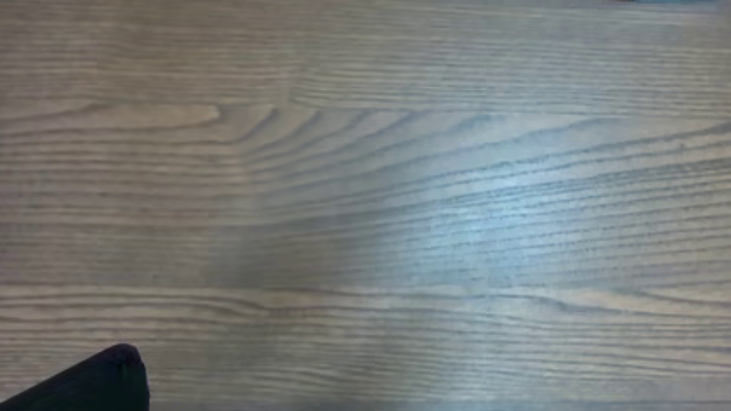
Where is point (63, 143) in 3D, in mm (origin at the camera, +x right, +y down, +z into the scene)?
(-199, -42, 400)

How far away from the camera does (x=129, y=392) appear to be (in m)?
0.096

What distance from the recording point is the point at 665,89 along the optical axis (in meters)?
0.379

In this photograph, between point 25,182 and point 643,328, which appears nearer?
point 643,328

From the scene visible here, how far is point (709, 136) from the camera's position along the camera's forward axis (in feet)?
1.225

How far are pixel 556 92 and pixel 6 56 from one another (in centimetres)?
38.0

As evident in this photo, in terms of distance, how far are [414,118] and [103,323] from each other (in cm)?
24.1

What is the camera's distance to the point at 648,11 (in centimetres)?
38.6

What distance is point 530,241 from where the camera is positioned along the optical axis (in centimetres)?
37.3

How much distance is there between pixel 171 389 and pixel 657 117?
37.4 centimetres

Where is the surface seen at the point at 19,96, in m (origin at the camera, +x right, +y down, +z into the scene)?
(-0.231, -0.074, 0.406)

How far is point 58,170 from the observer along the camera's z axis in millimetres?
398

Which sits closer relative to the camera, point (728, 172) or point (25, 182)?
point (728, 172)

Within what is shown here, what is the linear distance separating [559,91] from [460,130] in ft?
0.253

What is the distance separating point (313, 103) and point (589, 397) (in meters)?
0.270

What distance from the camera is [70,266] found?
0.390 meters

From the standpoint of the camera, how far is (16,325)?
0.388 m

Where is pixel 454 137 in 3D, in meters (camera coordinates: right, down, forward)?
(0.062, -0.047, 0.384)

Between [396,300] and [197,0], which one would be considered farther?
[197,0]

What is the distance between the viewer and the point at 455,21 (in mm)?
394

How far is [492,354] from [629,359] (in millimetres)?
92
